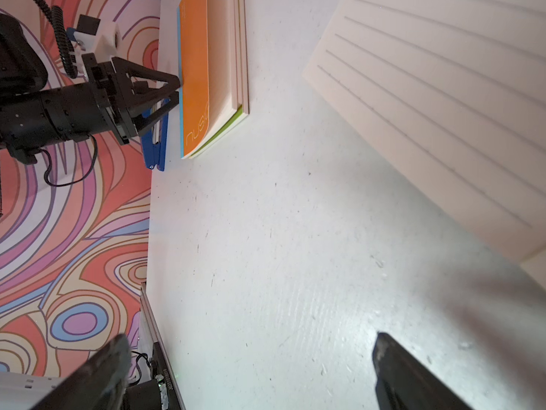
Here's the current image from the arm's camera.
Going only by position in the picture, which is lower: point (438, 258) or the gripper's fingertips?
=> the gripper's fingertips
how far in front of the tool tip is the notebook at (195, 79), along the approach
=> 28.1 centimetres
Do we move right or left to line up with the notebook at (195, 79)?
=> left
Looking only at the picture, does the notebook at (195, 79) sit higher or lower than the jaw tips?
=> higher
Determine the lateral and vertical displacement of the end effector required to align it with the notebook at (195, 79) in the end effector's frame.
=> left by 7.6 centimetres; up by 8.0 centimetres
